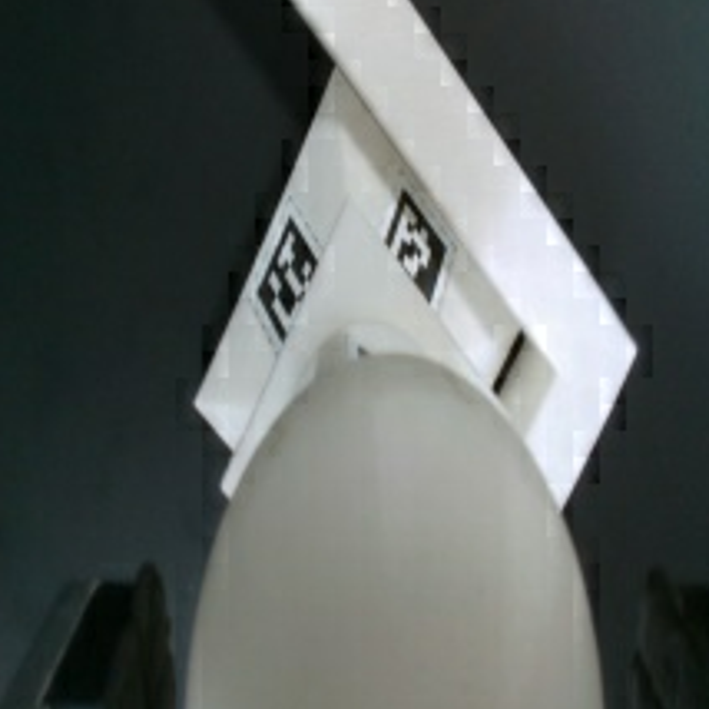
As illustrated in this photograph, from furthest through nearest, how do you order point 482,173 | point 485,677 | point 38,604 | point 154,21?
1. point 38,604
2. point 154,21
3. point 482,173
4. point 485,677

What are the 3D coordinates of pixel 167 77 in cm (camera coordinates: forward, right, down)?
(18.6, -6.6, -5.5)

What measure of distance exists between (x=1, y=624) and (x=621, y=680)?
0.843 feet

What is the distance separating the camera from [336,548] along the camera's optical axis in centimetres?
7.3

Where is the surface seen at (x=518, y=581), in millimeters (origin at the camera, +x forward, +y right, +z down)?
(72, 23, 18)

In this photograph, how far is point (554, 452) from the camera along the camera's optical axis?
17.9 centimetres

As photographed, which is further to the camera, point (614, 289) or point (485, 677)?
point (614, 289)

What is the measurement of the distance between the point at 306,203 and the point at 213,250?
0.04 metres

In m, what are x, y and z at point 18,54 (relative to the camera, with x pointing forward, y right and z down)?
(0.184, -0.117, -0.059)

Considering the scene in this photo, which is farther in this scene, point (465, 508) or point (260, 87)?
point (260, 87)

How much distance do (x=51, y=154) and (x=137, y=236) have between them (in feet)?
0.11

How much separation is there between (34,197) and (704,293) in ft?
0.83

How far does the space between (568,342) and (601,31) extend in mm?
69

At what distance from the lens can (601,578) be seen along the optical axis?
219 millimetres

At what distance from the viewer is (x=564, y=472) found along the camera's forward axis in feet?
0.59

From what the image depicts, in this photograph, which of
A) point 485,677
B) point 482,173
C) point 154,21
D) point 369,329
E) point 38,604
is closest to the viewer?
point 485,677

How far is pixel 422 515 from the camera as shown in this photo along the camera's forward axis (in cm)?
7.3

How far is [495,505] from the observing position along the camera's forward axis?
2.87 inches

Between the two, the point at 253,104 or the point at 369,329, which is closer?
the point at 369,329

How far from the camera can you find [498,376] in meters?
0.20

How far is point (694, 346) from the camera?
207 millimetres

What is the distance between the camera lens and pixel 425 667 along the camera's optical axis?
0.07m

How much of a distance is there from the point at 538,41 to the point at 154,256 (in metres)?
0.15
